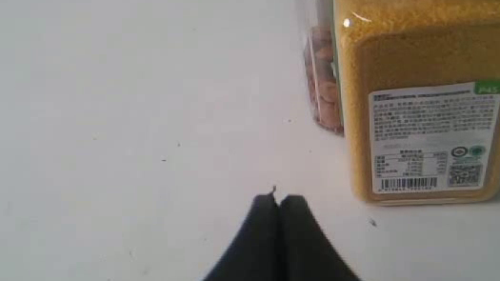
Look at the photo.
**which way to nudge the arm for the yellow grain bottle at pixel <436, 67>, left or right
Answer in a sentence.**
Measured against the claw, the yellow grain bottle at pixel <436, 67> lies right.

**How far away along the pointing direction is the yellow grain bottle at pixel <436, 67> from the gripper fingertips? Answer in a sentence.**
Along where the gripper points, the separation between its tips and the yellow grain bottle at pixel <436, 67> is 8.8 cm.

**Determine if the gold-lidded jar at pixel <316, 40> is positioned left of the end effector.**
No

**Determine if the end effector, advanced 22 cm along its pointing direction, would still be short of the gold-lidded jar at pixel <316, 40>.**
No

